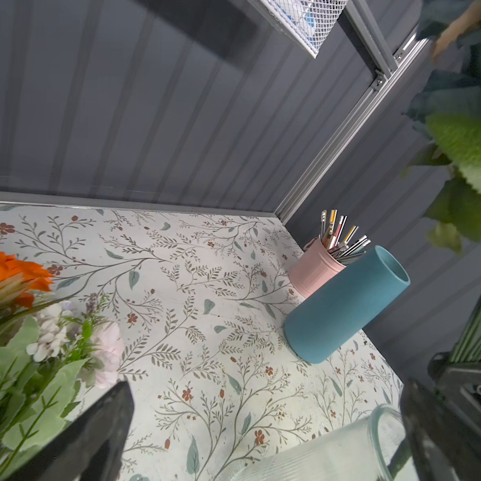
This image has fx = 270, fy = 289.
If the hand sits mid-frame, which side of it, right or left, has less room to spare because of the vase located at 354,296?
right
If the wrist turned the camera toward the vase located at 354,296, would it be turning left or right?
right
